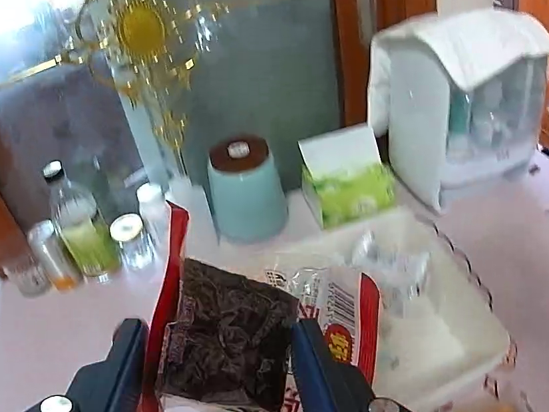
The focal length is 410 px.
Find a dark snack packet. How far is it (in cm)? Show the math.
Location: (225, 354)
Opposite edges: (217, 404), (240, 275)
Apparent size = sqrt((240 - 217)^2 + (404 - 275)^2) = 131 px
True size: about 3.5 cm
Depth = focal length * true size / apparent size = 410 * 3.5 / 131 = 11.0 cm
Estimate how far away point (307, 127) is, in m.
0.678
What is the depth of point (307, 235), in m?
0.613
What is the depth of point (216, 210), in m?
0.621
